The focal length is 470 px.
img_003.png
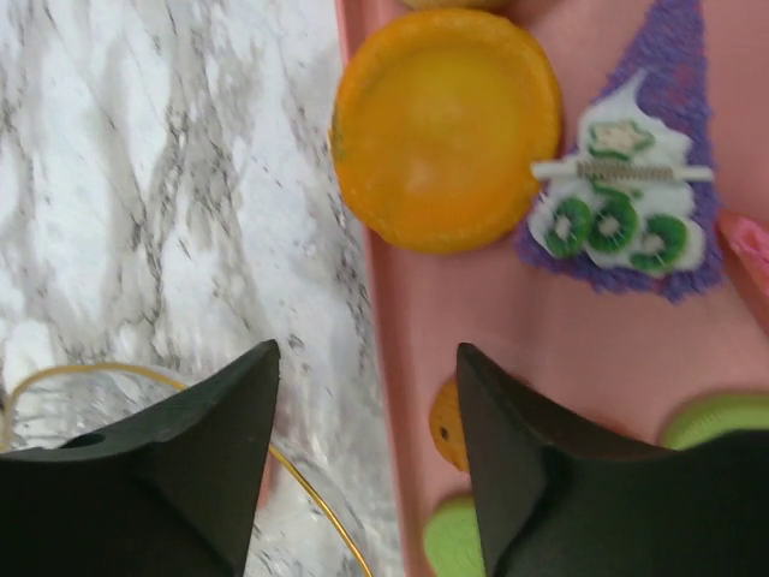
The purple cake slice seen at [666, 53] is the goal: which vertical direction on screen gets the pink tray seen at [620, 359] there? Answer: up
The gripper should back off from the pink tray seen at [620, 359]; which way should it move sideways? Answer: left
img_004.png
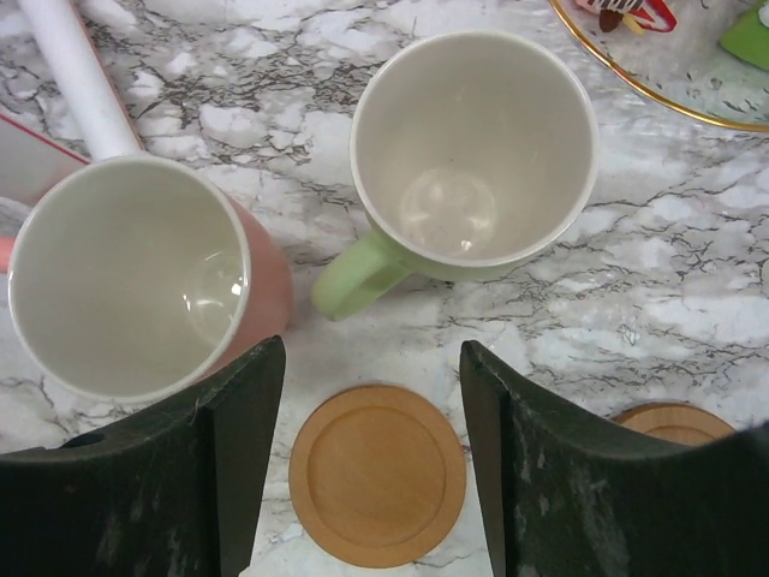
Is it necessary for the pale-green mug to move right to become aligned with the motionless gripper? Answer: no
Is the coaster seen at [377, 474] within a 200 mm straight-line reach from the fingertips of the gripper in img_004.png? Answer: yes
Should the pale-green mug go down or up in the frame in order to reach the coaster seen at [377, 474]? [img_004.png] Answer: down
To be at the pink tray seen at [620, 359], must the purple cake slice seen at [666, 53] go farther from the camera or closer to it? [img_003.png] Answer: farther
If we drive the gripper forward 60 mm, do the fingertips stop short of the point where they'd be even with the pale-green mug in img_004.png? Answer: yes
